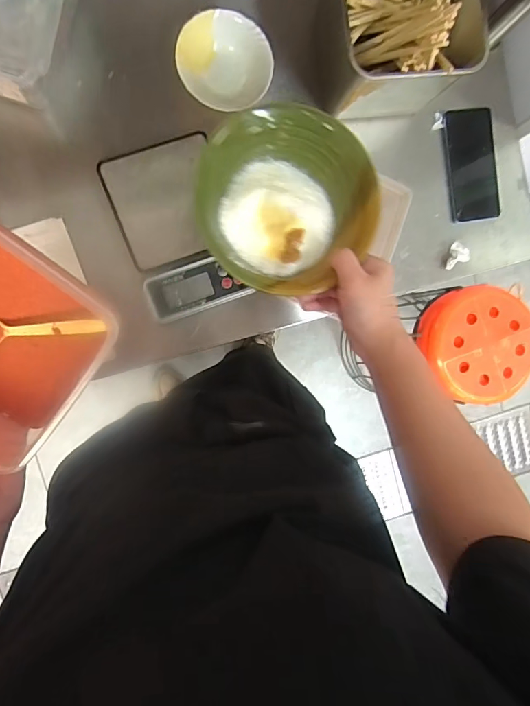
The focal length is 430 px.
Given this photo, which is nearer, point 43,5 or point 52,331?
point 52,331

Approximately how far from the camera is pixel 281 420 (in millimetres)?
452

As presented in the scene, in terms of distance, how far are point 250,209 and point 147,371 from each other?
37.75 inches

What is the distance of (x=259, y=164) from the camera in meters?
0.501

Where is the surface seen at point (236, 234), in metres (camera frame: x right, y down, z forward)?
(-0.033, -0.133, 0.484)

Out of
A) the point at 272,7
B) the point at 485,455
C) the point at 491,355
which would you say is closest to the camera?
the point at 485,455

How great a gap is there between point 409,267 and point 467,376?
0.487 meters

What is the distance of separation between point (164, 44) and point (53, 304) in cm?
45.2

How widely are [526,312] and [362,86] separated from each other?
765 mm

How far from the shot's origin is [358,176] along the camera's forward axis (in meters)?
0.476

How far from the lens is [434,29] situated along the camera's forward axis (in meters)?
0.498

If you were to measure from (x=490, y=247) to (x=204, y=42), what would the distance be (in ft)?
1.670

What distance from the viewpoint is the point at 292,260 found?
1.590ft

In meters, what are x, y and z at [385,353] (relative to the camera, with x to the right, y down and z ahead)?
(0.121, 0.001, 0.437)

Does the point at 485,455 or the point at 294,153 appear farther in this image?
the point at 294,153

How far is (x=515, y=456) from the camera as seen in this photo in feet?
5.615

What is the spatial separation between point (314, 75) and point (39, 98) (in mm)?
376

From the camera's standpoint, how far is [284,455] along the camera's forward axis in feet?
1.235

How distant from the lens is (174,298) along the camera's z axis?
57.4 centimetres

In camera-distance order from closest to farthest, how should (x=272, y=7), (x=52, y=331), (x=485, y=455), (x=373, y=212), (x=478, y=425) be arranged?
(x=52, y=331) → (x=485, y=455) → (x=373, y=212) → (x=272, y=7) → (x=478, y=425)

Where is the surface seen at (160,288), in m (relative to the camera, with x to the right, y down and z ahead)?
(-0.139, -0.086, 0.567)

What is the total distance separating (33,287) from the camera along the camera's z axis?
34.0 centimetres

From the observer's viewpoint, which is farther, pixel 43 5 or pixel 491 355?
pixel 491 355
